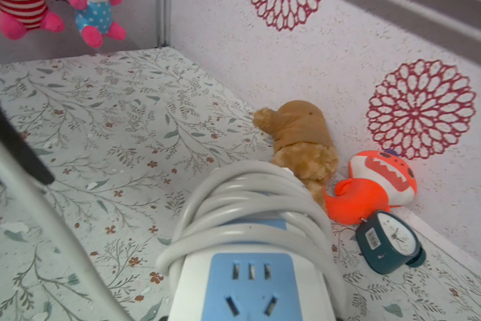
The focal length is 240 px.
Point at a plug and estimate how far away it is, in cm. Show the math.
Pixel: (251, 302)
Edge pixels: (205, 295), (298, 295)
Size in the image = 298 - 205 = 93 px
True size ≈ 3.1 cm
Depth = focal length × true size / size in the image = 240 × 3.1 / 93 = 8.0 cm
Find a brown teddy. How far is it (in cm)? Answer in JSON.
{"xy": [296, 125], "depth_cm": 44.8}
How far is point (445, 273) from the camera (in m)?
0.45
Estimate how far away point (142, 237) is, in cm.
34.6
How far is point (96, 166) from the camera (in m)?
0.40
